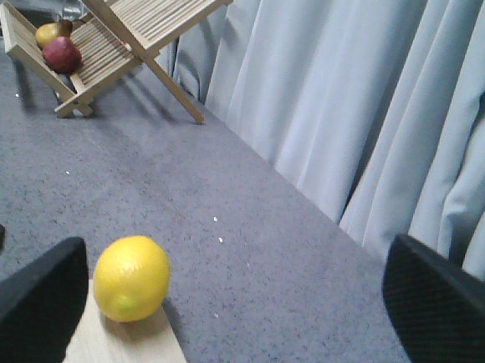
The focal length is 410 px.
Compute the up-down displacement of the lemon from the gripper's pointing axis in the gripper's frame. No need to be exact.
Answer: Go 13 cm down.
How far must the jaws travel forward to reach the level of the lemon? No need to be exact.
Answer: About 17 cm, forward only.
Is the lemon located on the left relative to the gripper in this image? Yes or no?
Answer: Yes
